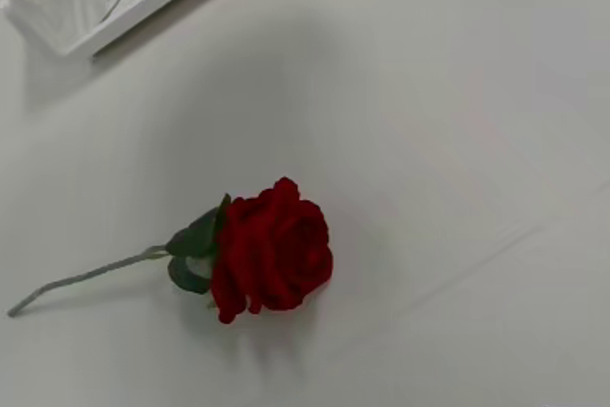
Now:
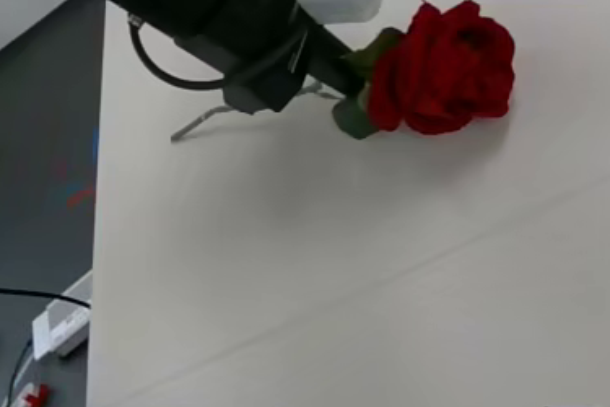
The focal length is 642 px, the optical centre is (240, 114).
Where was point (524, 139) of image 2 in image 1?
[343, 273]
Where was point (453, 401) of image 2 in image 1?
out of view
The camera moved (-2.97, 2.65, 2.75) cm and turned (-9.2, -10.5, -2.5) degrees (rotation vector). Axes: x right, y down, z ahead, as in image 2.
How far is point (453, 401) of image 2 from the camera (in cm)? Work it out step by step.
Same point in image 1: out of view, so can't triangulate
Estimated depth ≈ 31.8 cm
